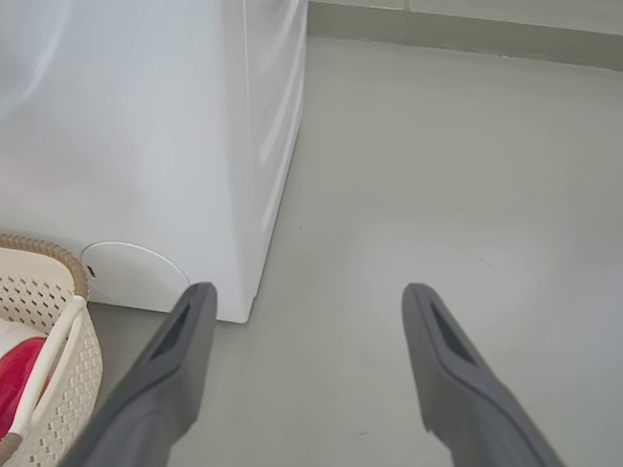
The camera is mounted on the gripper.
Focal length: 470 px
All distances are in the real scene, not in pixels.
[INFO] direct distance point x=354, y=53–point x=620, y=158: 56cm
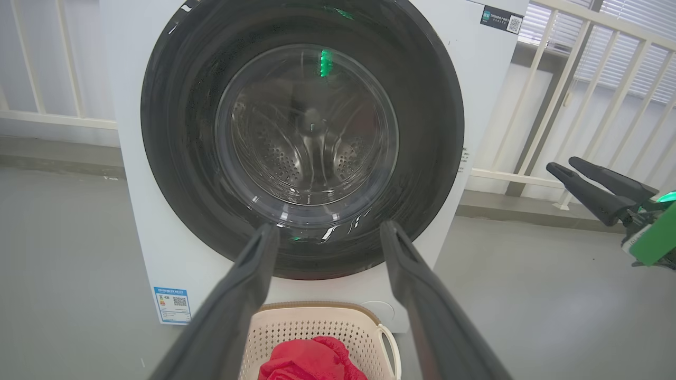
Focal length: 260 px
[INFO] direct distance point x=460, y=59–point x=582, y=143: 177cm
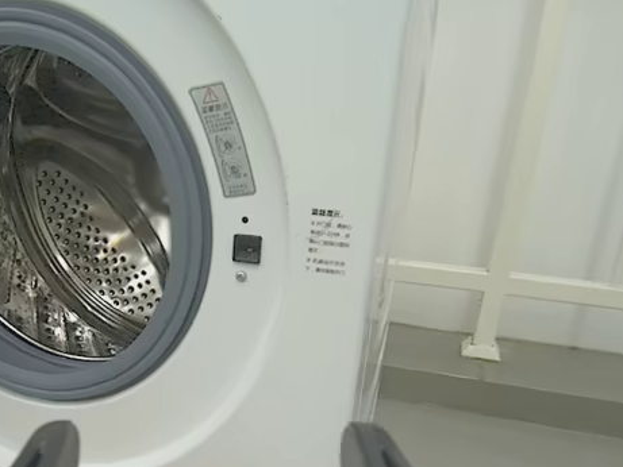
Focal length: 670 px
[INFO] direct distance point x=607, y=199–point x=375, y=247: 113cm
